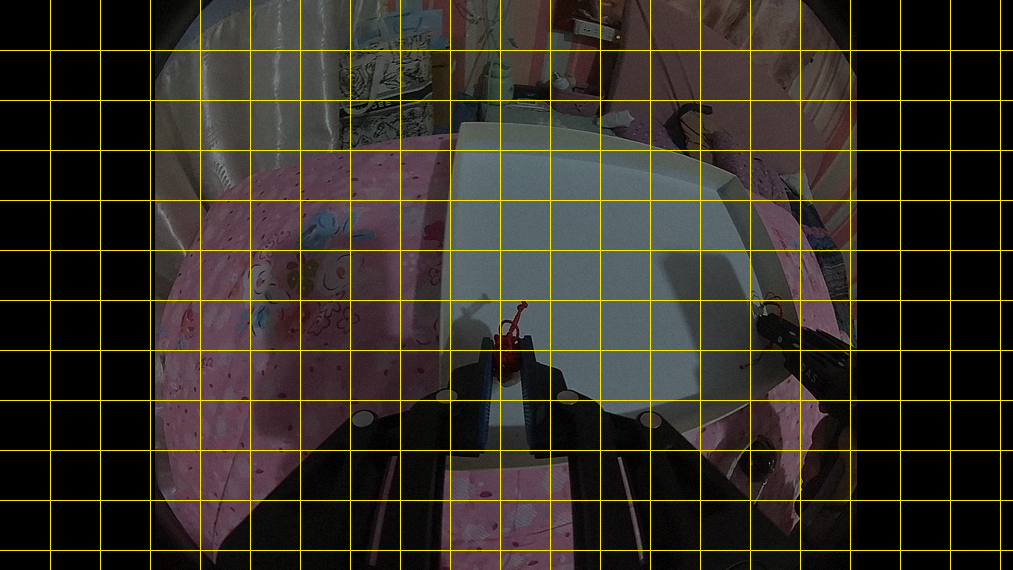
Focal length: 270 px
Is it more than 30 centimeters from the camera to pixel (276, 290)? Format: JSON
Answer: {"result": false}
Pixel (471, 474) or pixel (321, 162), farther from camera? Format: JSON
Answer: {"result": "pixel (321, 162)"}
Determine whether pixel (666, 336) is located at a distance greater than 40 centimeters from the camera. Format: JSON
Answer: {"result": false}
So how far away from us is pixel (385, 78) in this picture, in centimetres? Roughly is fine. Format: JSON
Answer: {"result_cm": 43}
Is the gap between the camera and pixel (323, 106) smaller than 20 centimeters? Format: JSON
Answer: {"result": false}
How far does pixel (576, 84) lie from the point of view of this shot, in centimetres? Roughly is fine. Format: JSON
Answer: {"result_cm": 84}
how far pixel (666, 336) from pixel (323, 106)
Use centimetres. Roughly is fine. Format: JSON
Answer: {"result_cm": 58}
